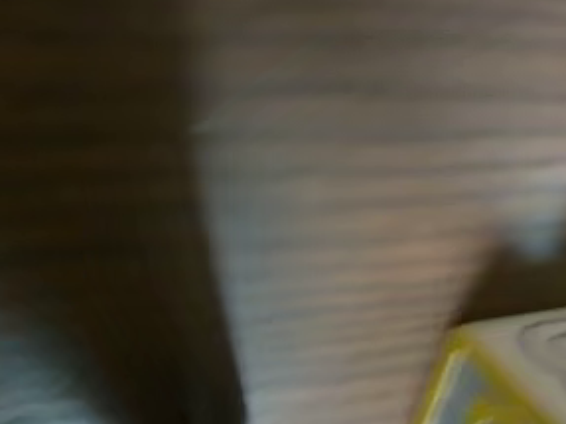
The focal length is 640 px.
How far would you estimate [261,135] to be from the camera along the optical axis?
7.0 centimetres

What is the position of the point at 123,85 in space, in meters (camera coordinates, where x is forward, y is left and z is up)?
(0.061, 0.015, 0.012)

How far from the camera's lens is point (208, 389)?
0.086m

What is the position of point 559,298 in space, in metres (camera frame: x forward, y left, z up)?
(0.109, -0.045, -0.014)

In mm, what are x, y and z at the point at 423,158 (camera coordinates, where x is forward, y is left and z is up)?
(81, -17, 6)

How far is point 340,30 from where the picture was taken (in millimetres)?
68

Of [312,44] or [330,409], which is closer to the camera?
[312,44]

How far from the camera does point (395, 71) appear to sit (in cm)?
7.3

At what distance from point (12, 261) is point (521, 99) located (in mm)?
63

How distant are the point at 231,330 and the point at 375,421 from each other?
38 millimetres

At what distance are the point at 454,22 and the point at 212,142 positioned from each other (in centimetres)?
3.0

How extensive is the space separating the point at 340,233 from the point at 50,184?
0.036 meters

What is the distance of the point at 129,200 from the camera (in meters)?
0.067

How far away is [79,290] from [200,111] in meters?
0.024

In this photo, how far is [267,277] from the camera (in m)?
0.080

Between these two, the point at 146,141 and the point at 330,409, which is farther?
the point at 330,409

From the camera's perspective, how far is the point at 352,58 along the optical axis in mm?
70

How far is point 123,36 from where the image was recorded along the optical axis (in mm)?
58

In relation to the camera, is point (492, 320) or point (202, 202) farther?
point (492, 320)

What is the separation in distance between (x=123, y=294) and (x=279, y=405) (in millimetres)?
34

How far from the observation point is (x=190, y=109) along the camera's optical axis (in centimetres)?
6.5
